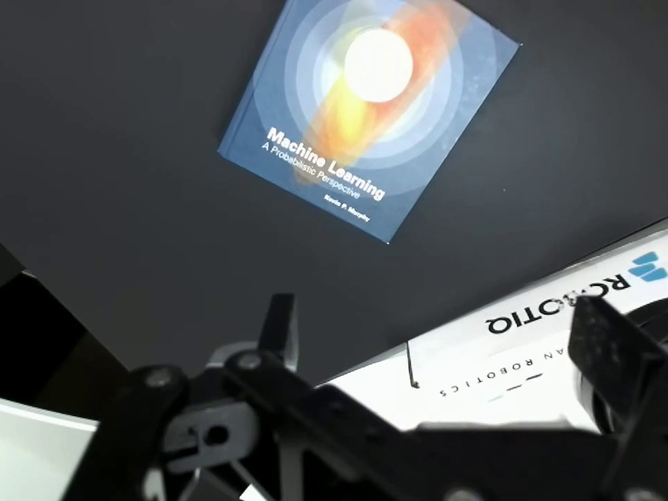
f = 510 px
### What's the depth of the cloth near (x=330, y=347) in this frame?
I'd need a view that shows the cloth, and this one doesn't.

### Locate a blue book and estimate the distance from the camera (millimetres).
(x=374, y=143), 518 mm

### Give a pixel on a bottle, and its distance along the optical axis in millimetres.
I don't see the bottle anywhere in the frame.

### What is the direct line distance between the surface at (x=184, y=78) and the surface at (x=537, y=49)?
Roughly 364 mm in a straight line.

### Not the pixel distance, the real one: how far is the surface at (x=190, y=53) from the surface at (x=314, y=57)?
Straight line: 136 mm.

